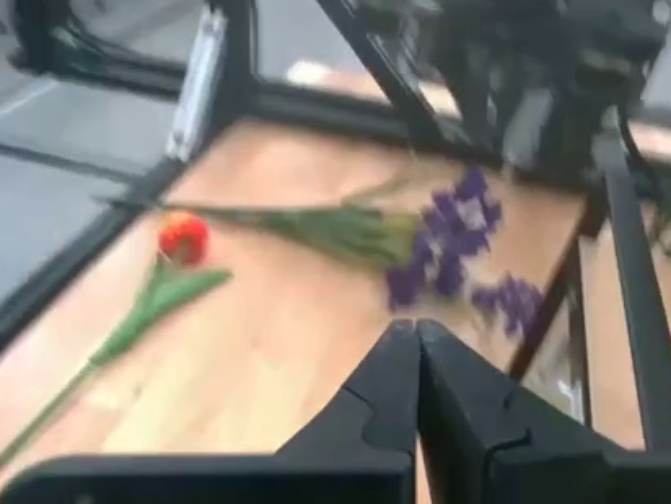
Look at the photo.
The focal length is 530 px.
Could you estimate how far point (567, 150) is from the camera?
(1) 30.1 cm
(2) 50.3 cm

(2) 50.3 cm

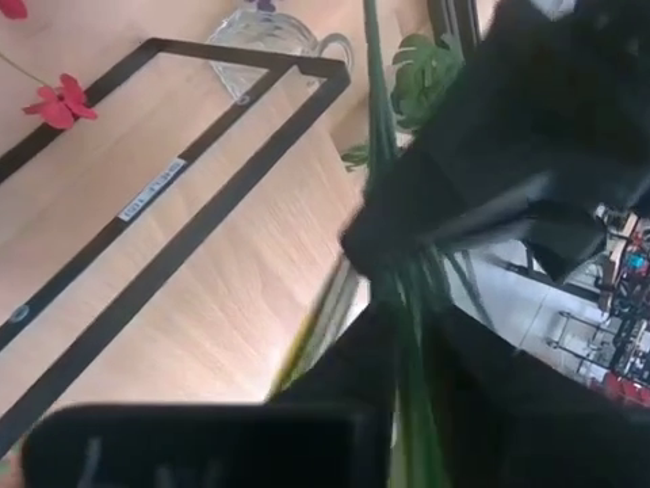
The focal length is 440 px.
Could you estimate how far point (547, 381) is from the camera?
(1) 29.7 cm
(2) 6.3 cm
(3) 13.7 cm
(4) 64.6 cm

(2) 6.3 cm

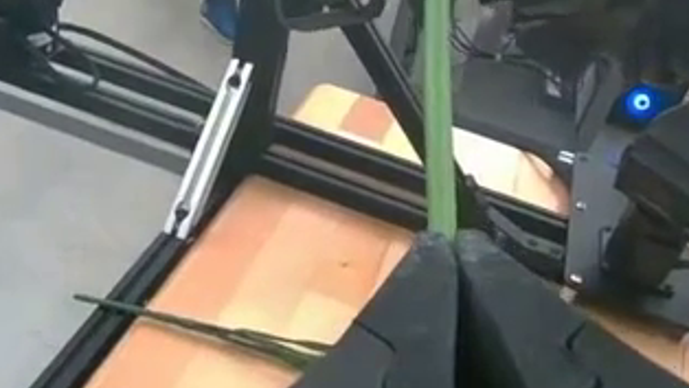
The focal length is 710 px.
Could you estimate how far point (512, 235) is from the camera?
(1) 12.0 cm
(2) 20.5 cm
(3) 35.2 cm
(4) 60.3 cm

(4) 60.3 cm

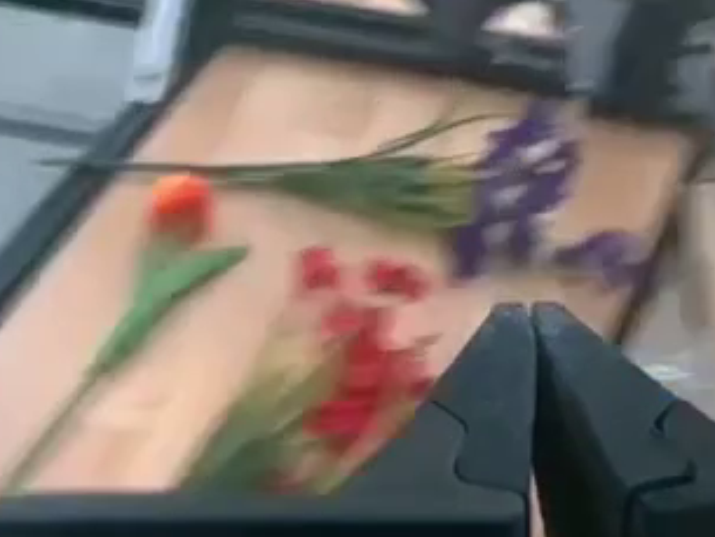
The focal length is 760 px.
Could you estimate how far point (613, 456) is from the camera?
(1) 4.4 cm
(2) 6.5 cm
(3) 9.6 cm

(2) 6.5 cm

